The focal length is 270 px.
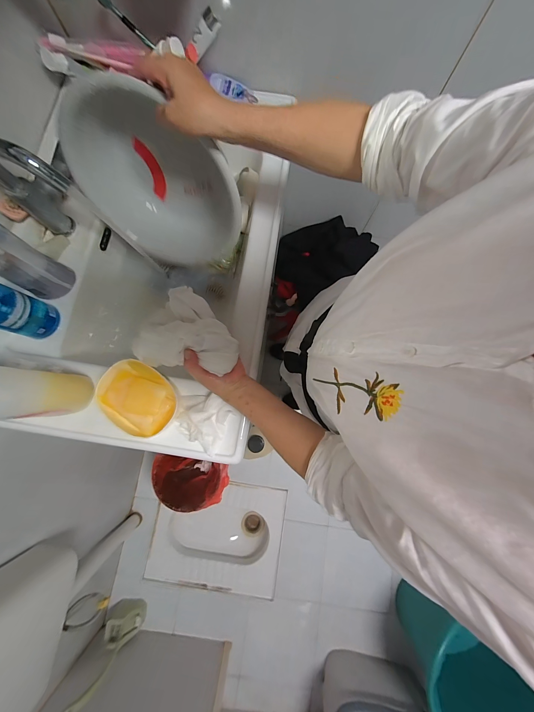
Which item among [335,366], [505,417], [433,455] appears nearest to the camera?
[505,417]

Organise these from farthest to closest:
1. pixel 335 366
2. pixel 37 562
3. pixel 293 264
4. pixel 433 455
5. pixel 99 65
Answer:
1. pixel 293 264
2. pixel 37 562
3. pixel 99 65
4. pixel 335 366
5. pixel 433 455

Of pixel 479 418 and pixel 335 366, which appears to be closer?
pixel 479 418

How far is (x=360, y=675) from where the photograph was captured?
3.561 feet

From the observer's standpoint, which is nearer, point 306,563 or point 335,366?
point 335,366

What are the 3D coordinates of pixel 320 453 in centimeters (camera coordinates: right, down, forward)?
(7.2, 12.6, 35.5)

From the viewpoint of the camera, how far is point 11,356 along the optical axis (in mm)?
489

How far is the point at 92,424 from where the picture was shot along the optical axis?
0.487 meters

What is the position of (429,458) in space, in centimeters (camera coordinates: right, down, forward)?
(12.1, 7.4, 19.6)

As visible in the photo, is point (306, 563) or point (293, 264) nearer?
point (293, 264)

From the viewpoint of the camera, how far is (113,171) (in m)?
0.469

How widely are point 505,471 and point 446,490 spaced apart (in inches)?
1.58

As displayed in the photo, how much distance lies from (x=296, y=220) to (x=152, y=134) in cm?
68.3

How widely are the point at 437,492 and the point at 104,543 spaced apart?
1.321m

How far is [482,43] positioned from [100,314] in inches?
34.72

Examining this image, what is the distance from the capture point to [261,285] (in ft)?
2.038

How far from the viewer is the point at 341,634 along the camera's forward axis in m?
1.248

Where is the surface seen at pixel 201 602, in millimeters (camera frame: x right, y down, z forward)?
(-299, 1134, 1299)

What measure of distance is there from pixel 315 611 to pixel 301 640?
12.2 cm

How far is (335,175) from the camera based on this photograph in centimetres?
33.6

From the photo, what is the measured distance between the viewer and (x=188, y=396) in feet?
1.595

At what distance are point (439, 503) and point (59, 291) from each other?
0.638 m

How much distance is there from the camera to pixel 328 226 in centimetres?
95.1
